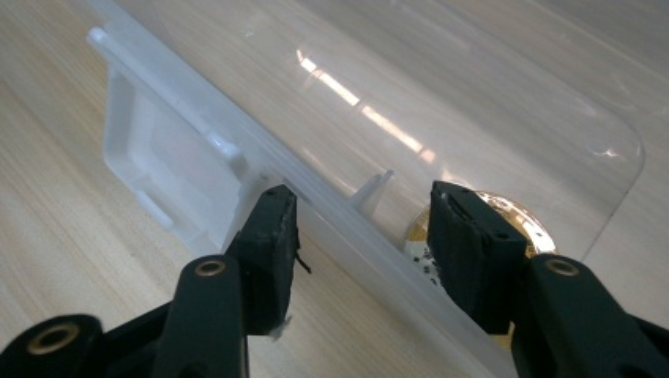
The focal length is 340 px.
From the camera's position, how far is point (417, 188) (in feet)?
0.62

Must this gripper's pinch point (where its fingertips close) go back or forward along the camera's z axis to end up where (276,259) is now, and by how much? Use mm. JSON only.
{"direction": "back", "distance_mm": 40}

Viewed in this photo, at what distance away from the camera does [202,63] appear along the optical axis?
215 millimetres

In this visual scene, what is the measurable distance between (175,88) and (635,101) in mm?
258

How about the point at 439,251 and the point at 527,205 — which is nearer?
the point at 439,251

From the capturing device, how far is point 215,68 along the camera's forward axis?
214 mm

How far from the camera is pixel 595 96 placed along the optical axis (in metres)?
0.21

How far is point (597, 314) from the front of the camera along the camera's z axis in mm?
55

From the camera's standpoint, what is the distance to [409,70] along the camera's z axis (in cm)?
21.5

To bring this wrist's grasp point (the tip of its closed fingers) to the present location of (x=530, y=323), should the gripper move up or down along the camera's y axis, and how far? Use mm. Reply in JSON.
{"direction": "down", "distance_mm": 20}

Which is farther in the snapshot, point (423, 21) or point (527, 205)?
point (423, 21)

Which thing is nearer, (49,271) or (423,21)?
(49,271)

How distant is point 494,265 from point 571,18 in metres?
0.24

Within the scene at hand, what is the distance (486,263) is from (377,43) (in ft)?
0.61

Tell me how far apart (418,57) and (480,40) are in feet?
0.15

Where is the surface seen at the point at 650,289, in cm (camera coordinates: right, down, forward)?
(16.0, 5.1, 17.2)

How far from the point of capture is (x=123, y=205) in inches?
7.18

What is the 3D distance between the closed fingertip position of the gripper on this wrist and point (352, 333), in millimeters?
81

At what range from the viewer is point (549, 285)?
0.203 ft

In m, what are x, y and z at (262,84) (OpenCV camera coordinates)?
(-0.044, -0.064, 0.210)

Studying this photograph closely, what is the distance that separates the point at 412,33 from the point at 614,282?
0.18 m

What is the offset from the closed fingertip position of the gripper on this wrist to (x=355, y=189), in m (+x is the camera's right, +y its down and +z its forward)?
(0.003, -0.006, 0.076)

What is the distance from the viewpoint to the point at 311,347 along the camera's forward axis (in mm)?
161

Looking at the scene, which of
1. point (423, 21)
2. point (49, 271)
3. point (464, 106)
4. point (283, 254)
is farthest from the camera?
point (423, 21)

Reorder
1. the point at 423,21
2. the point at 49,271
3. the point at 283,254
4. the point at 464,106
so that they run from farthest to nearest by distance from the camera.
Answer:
1. the point at 423,21
2. the point at 464,106
3. the point at 49,271
4. the point at 283,254

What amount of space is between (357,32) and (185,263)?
0.17 m

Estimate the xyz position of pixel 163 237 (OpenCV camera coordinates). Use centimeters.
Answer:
(-8.9, 2.5, 17.8)
